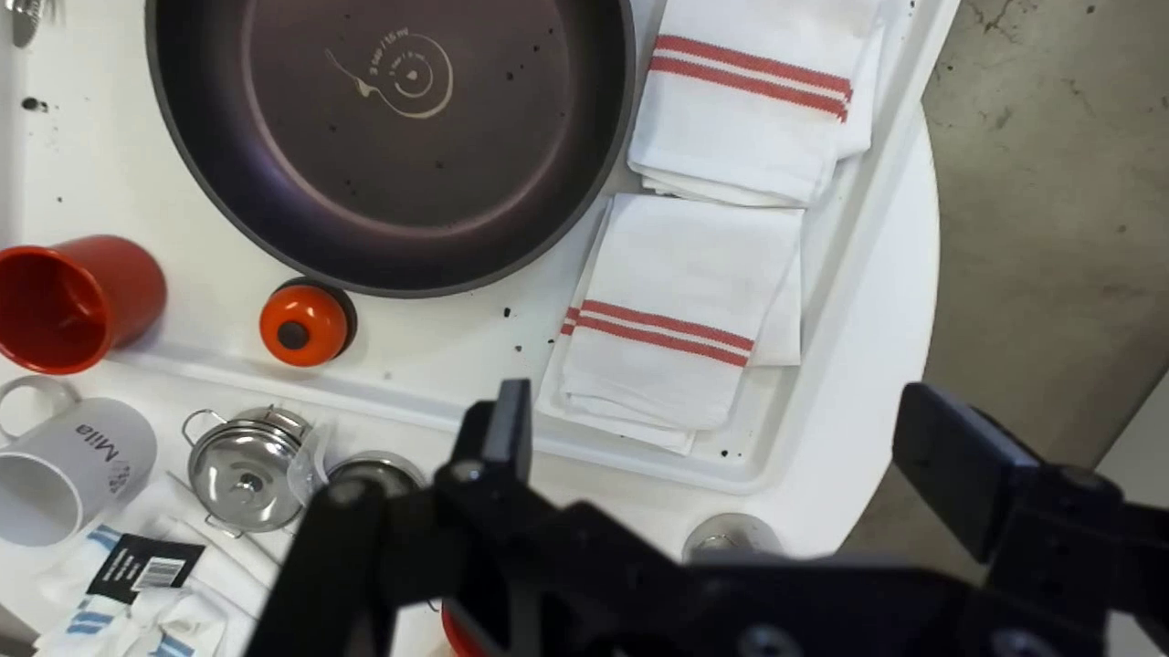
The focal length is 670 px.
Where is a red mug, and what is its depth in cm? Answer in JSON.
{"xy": [114, 291], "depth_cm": 47.3}
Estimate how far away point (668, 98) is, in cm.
47.7
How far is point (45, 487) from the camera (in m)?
0.509
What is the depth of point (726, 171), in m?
0.486
